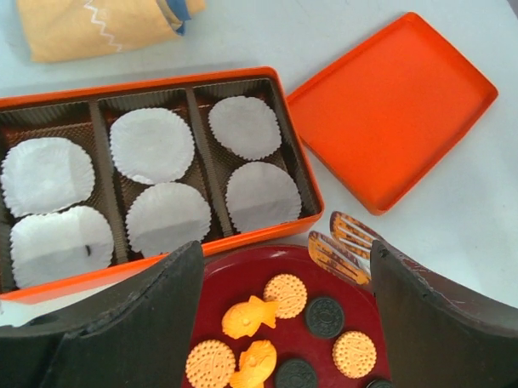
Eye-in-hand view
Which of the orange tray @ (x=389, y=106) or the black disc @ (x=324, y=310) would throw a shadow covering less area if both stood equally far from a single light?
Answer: The black disc.
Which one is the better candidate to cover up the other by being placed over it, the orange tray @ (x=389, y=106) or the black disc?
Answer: The orange tray.
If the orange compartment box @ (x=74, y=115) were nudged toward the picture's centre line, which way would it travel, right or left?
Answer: Right.
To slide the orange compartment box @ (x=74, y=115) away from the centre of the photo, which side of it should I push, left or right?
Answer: Right.
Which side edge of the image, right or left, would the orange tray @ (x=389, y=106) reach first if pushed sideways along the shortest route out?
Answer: Right.
